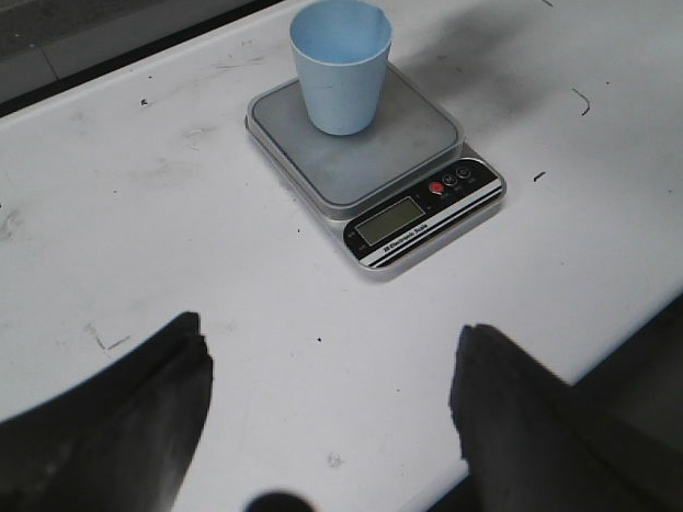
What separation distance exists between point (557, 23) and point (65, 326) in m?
0.560

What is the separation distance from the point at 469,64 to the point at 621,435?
526 mm

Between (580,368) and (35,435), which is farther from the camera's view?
(580,368)

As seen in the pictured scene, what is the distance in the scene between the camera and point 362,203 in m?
0.413

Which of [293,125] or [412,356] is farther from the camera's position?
[293,125]

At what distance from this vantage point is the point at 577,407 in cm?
8.3

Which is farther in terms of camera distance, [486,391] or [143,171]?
[143,171]

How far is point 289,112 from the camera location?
456 mm

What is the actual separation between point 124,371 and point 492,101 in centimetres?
49.5

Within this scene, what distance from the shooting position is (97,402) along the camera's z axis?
0.078m

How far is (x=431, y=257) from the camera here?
0.424 metres

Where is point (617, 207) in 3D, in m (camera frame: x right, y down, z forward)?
(0.230, -0.040, 0.449)

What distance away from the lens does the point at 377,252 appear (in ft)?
1.326

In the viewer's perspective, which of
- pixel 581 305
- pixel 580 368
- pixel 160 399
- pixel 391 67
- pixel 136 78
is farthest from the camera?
pixel 136 78

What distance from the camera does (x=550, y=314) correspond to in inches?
15.72

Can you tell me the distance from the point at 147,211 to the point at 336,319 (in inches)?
7.37

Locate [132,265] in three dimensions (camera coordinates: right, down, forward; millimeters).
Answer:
(-164, 8, 423)

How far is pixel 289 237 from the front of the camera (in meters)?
0.435

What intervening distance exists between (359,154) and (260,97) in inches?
4.23

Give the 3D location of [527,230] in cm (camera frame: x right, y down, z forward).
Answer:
(15.2, -2.1, 43.8)

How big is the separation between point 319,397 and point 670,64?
0.486 meters

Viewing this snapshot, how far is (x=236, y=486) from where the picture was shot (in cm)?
34.0

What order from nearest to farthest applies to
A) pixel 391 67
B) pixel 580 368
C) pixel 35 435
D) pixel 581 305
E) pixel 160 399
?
pixel 35 435
pixel 160 399
pixel 580 368
pixel 581 305
pixel 391 67
